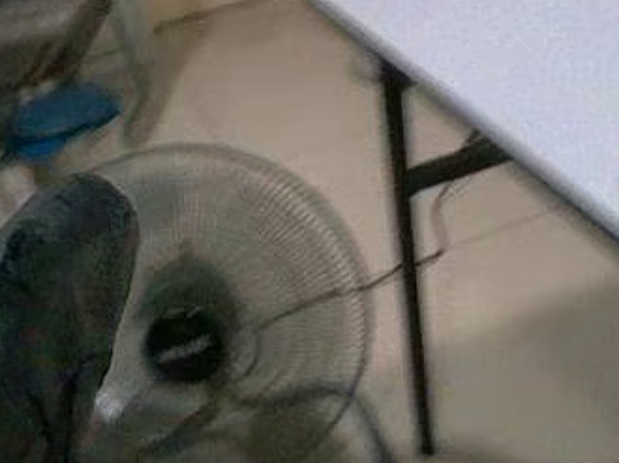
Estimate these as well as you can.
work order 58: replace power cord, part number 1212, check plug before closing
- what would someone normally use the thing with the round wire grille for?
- it's used to blow air around and cool people down.
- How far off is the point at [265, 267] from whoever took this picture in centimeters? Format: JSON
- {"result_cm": 91.3}
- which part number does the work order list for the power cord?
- the part number listed is 1212.
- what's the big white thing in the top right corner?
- a white table top
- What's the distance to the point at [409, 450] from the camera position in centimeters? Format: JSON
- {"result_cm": 107.7}
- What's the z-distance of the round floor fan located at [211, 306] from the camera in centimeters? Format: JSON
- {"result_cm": 89.2}
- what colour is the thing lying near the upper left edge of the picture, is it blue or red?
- it's blue.
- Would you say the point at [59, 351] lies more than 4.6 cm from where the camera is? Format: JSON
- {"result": true}
